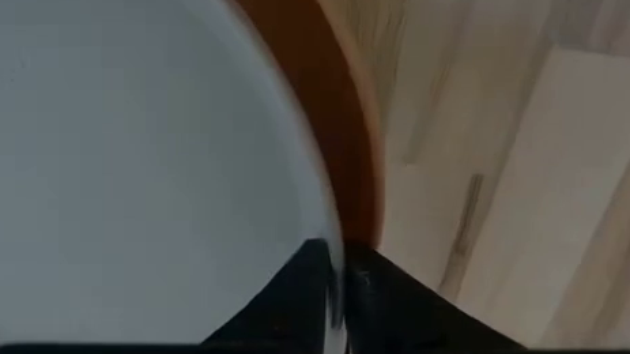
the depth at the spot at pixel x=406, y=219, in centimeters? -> 18.2 centimeters, roughly.
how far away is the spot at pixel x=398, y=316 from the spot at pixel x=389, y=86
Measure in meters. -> I'd say 0.105 meters.
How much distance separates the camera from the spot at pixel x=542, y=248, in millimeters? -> Close to 181 millimeters.
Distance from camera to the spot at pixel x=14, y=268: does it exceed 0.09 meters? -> Yes
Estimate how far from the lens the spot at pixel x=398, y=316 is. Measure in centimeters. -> About 6.8 centimeters.
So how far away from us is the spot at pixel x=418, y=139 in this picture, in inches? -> Somewhere near 6.5 inches.
